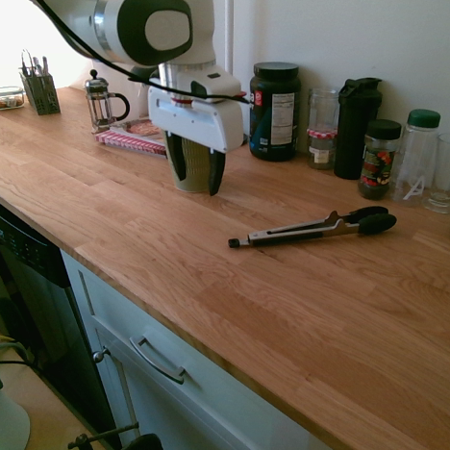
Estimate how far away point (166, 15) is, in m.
0.460
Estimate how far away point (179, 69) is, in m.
0.547
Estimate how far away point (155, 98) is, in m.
0.657
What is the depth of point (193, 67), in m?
0.547
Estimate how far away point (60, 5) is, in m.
0.482
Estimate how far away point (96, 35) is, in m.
0.481
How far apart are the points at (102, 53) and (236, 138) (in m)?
0.216
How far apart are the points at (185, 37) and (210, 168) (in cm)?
21.0
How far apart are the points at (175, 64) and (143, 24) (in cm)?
10.2
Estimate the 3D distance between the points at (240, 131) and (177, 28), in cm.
16.6
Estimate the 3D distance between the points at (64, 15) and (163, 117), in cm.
21.1
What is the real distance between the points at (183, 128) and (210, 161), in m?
0.072
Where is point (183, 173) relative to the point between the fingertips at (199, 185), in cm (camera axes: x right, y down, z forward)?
-3.3, -2.3, 1.4
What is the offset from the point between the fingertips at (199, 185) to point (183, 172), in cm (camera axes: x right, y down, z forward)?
-3.2, -2.5, 1.3
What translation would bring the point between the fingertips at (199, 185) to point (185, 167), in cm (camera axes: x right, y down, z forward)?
-2.9, -3.4, 1.2
